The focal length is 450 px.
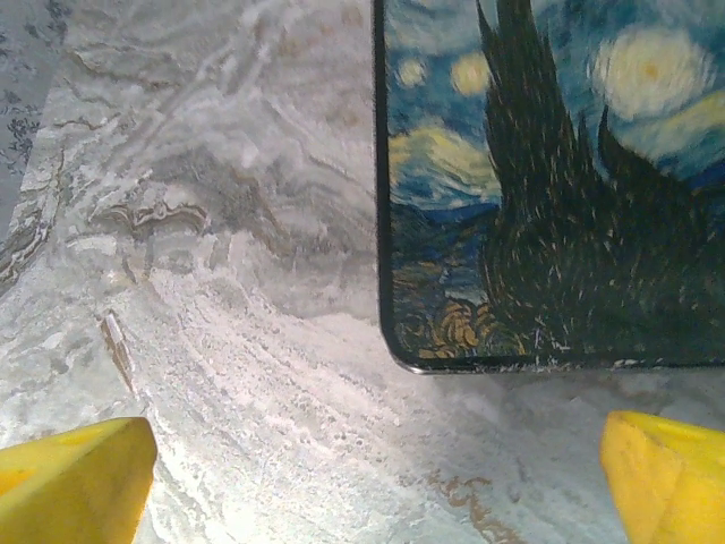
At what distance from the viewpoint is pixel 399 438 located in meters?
0.211

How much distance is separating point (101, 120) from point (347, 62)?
0.182m

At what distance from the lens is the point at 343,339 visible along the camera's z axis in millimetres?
229

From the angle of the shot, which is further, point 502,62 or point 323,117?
point 323,117

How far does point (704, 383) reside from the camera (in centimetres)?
18.6

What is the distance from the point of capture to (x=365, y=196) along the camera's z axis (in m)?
0.245

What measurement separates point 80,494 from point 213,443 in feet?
0.567

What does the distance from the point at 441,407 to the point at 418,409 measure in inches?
0.43

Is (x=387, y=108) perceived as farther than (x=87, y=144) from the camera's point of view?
No

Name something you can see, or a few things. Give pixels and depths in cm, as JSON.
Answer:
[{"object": "Starry Night box", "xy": [555, 183], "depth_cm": 13.6}]

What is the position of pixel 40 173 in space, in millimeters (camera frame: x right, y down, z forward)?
(-234, -70, 313)

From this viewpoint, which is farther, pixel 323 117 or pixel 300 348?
pixel 323 117

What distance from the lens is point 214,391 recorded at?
0.240 metres

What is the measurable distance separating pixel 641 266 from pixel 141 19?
1.206 feet

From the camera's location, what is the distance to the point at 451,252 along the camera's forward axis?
13.8 cm

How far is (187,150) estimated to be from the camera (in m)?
0.285

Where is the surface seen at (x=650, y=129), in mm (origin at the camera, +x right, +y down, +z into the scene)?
(85, -43, 133)

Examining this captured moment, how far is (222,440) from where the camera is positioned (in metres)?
0.232
